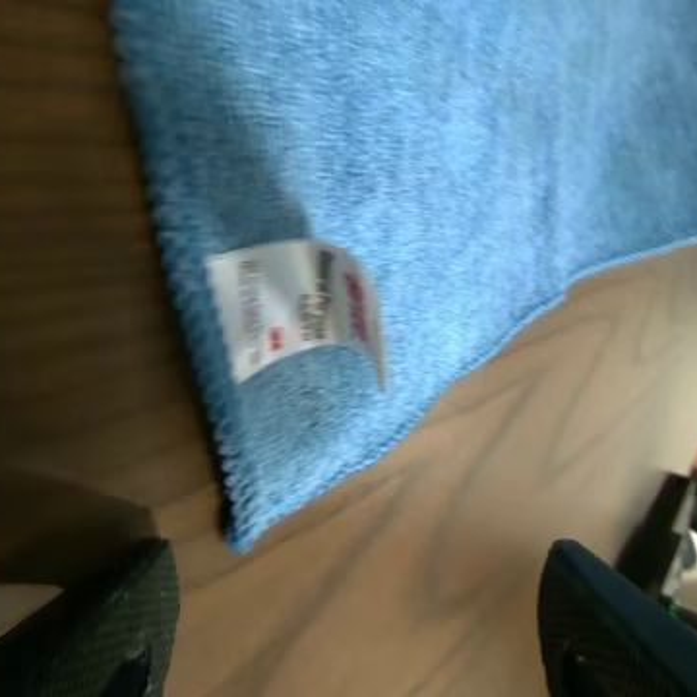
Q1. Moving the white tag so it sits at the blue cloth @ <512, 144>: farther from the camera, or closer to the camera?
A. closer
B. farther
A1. B

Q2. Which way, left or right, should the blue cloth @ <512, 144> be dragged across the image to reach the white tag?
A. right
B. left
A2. B

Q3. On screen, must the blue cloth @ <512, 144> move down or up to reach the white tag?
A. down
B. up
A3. A

